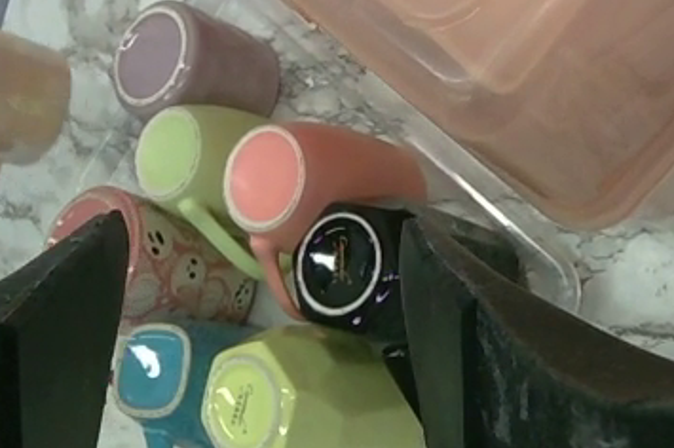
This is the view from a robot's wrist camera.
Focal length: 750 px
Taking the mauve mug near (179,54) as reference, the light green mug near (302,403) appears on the right side in the photo.
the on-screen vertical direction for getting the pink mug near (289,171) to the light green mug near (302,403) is down
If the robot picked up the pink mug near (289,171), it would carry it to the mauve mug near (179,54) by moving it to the left in the frame.
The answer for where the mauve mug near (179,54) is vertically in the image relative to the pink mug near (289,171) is up.
